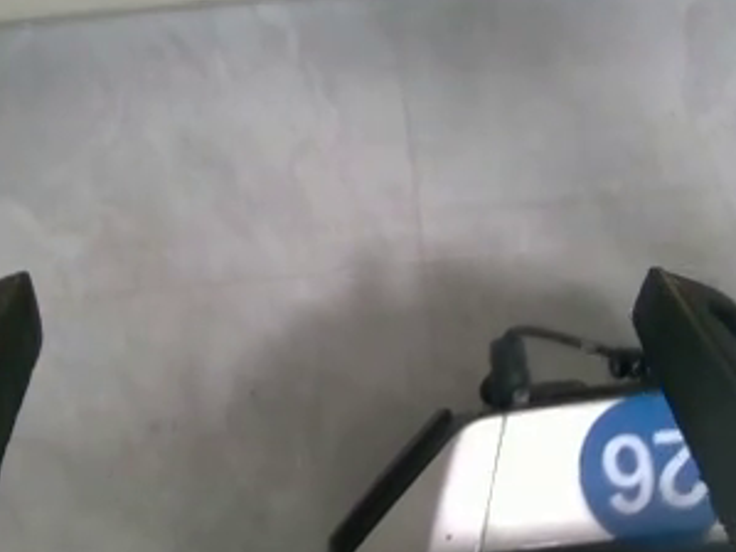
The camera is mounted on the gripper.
The real-world distance between the grey tiled floor at pixel (235, 156) and the surface at (109, 434) is approximately twenty-nine centimetres.
The camera sees the grey tiled floor at pixel (235, 156) at a depth of seventy-eight centimetres.
The depth of the surface at (227, 94) is seventy-eight centimetres.
Straight-line distance, the surface at (525, 149) to the surface at (116, 365): forty-five centimetres.
From the look of it, the surface at (712, 210) is eighty-two centimetres from the camera.
